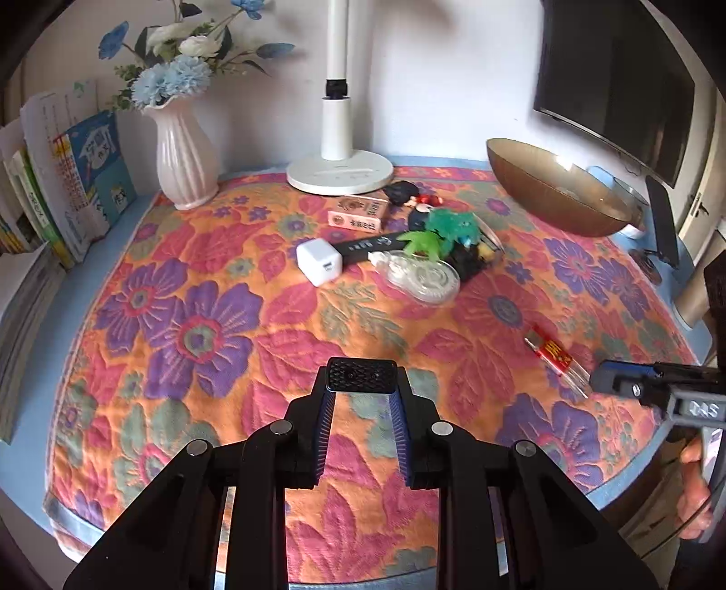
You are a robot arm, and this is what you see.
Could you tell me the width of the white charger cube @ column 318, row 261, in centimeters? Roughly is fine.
3 centimeters
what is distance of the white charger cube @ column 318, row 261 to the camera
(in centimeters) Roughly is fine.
21 centimeters
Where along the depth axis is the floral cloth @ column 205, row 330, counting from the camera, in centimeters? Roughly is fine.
19 centimeters
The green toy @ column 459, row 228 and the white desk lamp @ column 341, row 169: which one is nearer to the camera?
the green toy
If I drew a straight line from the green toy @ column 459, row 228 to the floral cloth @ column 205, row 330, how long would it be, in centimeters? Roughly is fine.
23 centimeters
